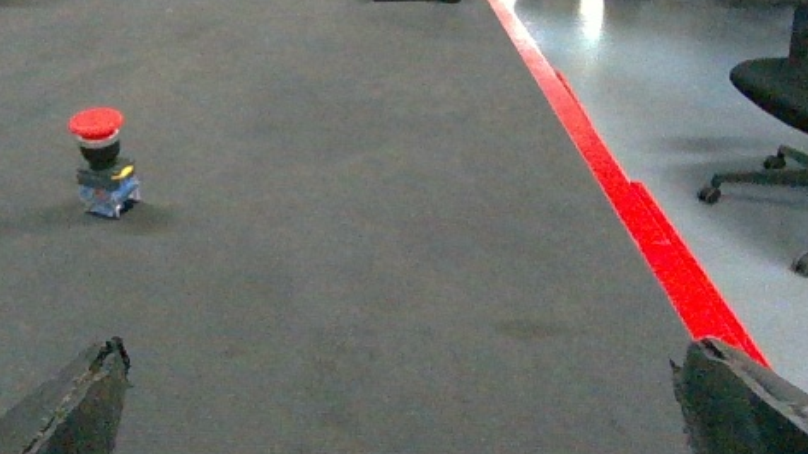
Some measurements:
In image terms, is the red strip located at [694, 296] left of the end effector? no
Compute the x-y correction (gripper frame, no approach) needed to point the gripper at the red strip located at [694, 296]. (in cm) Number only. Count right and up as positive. 23, -22
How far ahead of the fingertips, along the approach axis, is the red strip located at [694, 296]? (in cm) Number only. 30
